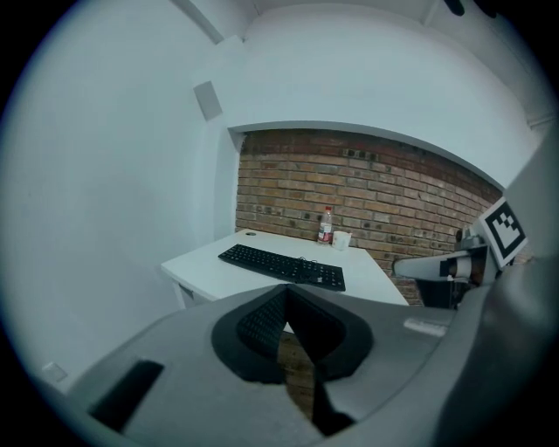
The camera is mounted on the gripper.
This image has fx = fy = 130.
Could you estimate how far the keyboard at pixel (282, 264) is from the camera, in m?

0.445 m

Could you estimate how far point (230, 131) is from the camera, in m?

0.715 m

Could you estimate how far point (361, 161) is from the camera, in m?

0.664 m

